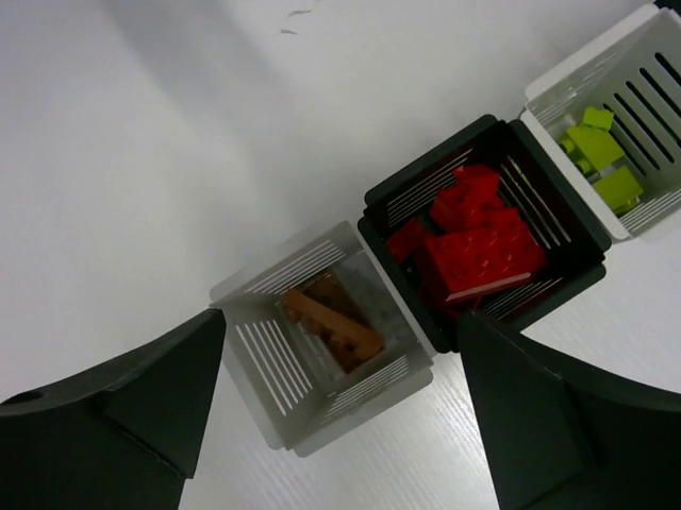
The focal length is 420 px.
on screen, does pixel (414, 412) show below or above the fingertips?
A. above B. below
B. below
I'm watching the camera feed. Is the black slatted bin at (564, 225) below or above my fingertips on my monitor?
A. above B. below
A. above
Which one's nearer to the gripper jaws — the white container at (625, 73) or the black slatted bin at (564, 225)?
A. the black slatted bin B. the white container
A. the black slatted bin
